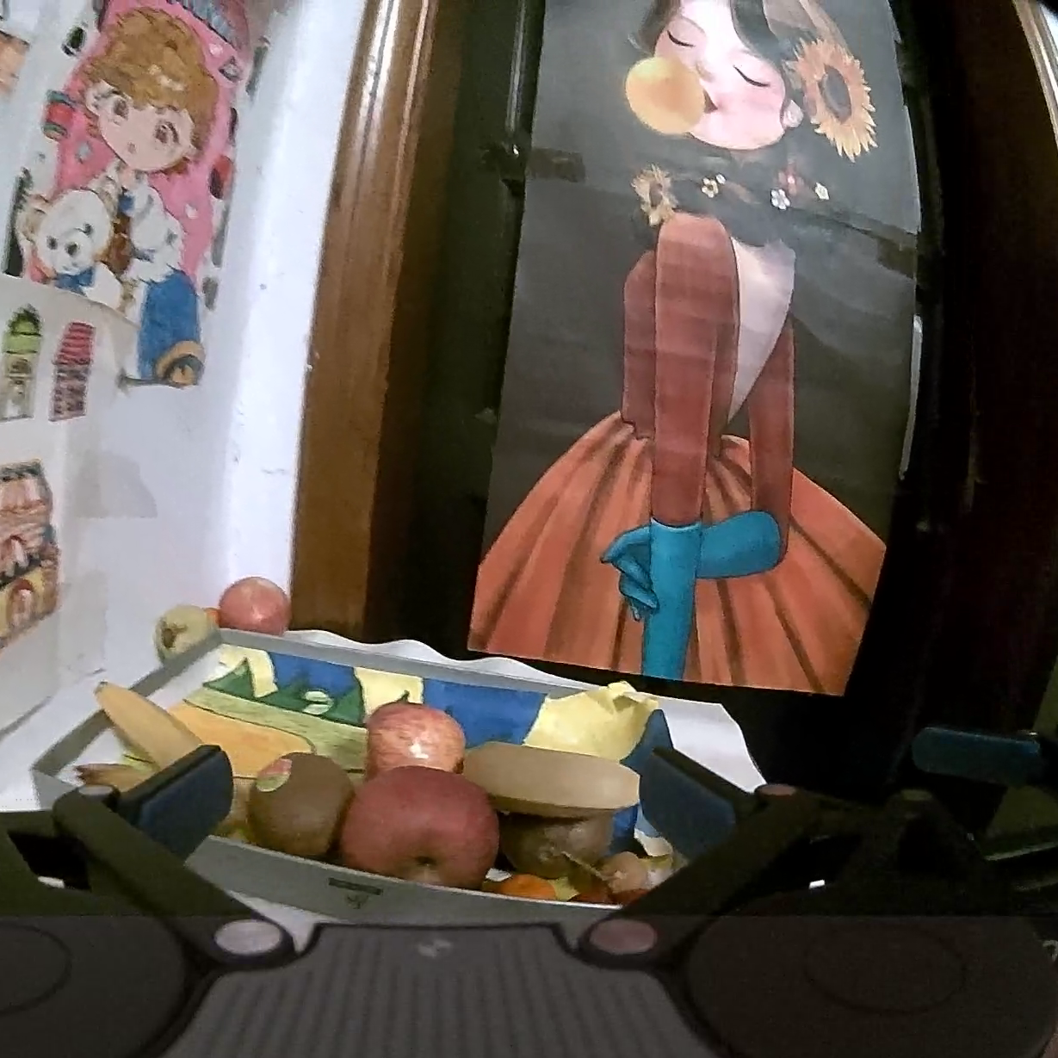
Prompt: So how far away from us is the red apple @ column 418, row 825 in this picture (cm)?
Response: about 25.9 cm

Prompt: open gripper how much for the red apple @ column 418, row 825 (cm)?
Response: about 6.7 cm

